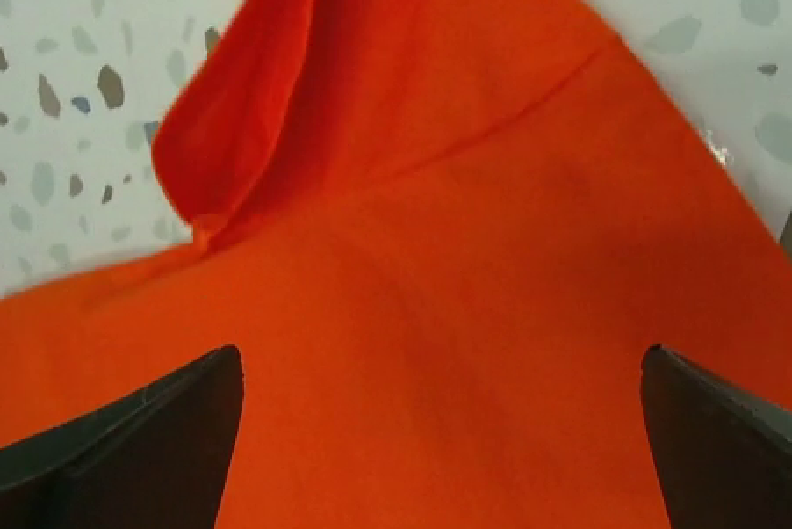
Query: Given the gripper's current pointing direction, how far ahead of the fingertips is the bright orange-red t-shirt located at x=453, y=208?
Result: 91 mm
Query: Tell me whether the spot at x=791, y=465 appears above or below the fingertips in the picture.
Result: Below
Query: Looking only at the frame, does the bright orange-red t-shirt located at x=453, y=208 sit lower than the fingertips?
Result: No
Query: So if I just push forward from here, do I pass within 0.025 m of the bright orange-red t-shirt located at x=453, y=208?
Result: No
